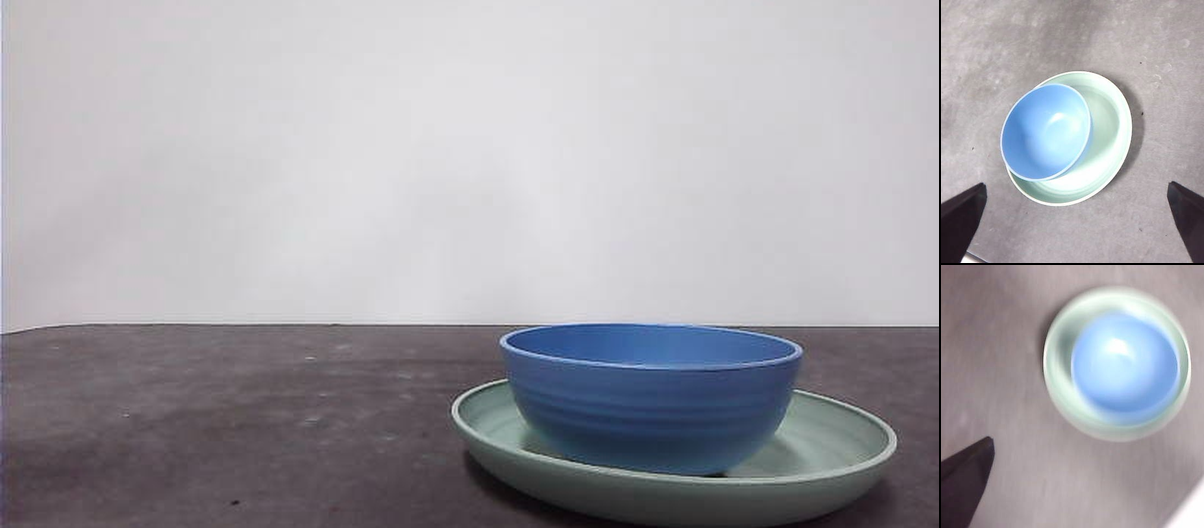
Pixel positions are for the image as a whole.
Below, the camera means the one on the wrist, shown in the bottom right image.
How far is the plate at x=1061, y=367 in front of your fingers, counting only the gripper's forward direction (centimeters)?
26 centimeters or so.
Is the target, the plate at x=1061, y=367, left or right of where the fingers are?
For the plate at x=1061, y=367, it's left.
